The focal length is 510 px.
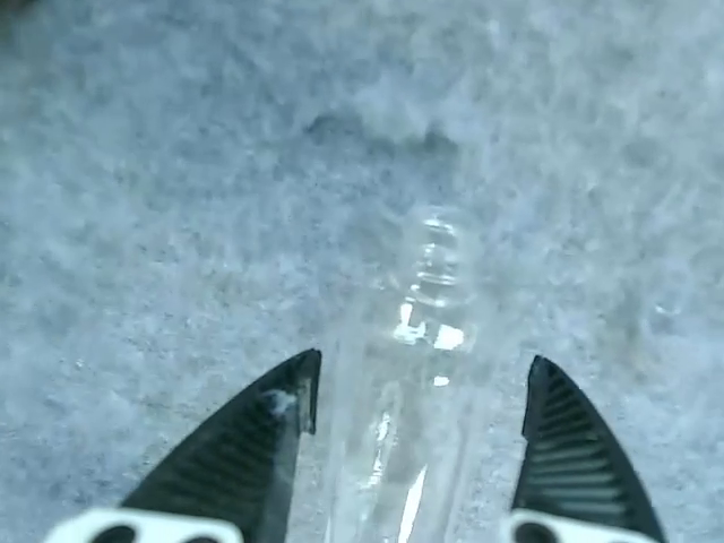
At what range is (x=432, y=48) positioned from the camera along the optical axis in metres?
0.120

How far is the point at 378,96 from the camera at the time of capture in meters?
0.125

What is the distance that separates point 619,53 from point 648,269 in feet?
0.188

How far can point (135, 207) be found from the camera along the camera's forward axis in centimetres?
14.2

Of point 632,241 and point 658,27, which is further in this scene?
point 632,241

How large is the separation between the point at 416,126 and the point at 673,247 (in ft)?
0.249

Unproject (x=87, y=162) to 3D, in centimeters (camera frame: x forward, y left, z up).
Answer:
(13.7, 7.7, 2.9)

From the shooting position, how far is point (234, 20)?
120 mm

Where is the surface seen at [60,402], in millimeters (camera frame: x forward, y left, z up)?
(174, 107, -44)

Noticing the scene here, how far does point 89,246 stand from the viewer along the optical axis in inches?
5.80

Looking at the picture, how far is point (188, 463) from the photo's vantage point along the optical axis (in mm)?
84

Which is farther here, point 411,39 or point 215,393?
point 215,393

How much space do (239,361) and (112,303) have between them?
0.042 metres

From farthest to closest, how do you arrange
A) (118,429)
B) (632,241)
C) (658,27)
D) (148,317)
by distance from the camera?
(118,429) → (148,317) → (632,241) → (658,27)

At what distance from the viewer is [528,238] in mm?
139

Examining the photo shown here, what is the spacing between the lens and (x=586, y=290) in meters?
0.145

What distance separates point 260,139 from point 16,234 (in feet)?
0.259
